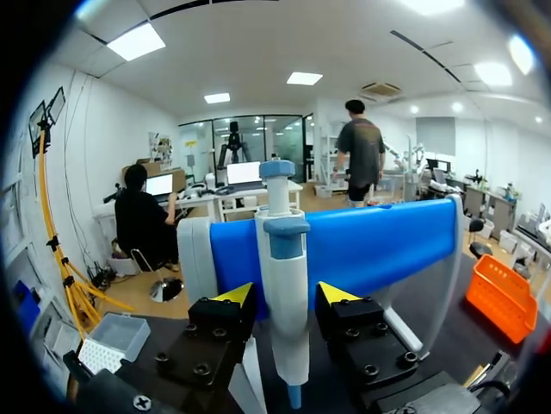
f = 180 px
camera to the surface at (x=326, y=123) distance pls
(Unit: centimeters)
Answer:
The distance between the lens and the surface at (x=326, y=123) is 421.3 centimeters.
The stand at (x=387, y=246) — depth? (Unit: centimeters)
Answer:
The depth of the stand at (x=387, y=246) is 12.9 centimeters.
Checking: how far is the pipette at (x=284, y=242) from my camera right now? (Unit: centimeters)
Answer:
The pipette at (x=284, y=242) sits 7.5 centimeters from the camera.
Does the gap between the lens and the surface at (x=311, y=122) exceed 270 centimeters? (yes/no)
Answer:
yes
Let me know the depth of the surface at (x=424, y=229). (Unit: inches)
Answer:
In this image, the depth of the surface at (x=424, y=229) is roughly 5.4 inches.
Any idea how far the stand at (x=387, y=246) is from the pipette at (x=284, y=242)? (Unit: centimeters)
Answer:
The distance separating the stand at (x=387, y=246) and the pipette at (x=284, y=242) is roughly 9.9 centimeters.
